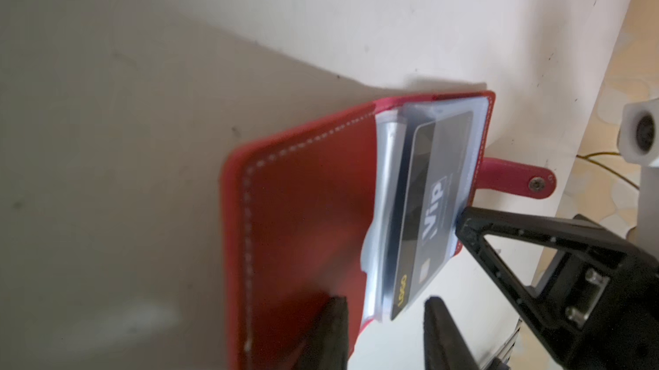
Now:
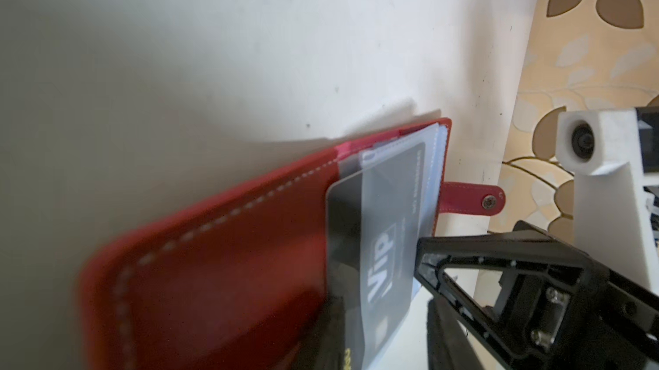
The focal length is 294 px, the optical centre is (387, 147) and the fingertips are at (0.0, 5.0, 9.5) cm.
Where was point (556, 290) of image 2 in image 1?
[595, 271]
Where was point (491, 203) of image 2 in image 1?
[538, 185]
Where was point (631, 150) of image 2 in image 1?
out of view
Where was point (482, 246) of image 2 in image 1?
[524, 221]
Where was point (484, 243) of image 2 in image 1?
[526, 219]
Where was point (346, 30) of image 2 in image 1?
out of view
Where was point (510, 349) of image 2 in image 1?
[542, 318]
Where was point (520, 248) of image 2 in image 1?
[563, 228]
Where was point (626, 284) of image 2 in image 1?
out of view
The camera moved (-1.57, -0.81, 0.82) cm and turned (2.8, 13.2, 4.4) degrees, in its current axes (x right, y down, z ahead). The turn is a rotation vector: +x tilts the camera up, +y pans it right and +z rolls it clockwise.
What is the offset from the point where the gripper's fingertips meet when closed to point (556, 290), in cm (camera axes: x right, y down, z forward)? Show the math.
Same point in image 1: (595, 271)
Lens distortion: small
Without the rotation = (595, 271) rotated by (-2.8, -13.2, -4.4) degrees = (517, 259)
Shift in x = 517 - 556 = -39 px
Pixels from centre = 517 - 387 = 130 px
Depth = (focal length · move right - pixels from centre · move ahead) / shift = (294 · (-1.57) - 130 · 0.82) / (-39) = (-461.58 - 106.6) / (-39) = -568.18 / (-39) = 14.6 cm
Right of the camera ≈ 8.4 cm
Down from the camera ≈ 6.7 cm
Offset = (right, down, depth) - fingertips = (8.4, 6.7, 14.6) - (0.0, 5.0, 9.5) = (8.4, 1.7, 5.1) cm
Between the fingers? no
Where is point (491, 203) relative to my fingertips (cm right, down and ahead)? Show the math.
Same point in image 1: (538, 185)
Lens distortion: small
Without the rotation = (538, 185) rotated by (-2.8, -13.2, -4.4) degrees = (464, 188)
Shift in x = 464 - 491 = -27 px
Pixels from centre = 464 - 387 = 77 px
Depth = (focal length · move right - pixels from centre · move ahead) / shift = (294 · (-1.57) - 77 · 0.82) / (-27) = (-461.58 - 63.14) / (-27) = -524.72 / (-27) = 19.4 cm
Right of the camera ≈ 6.8 cm
Down from the camera ≈ 3.5 cm
Offset = (right, down, depth) - fingertips = (6.8, 3.5, 19.4) - (0.0, 5.0, 9.5) = (6.8, -1.5, 9.9) cm
Between the fingers? no
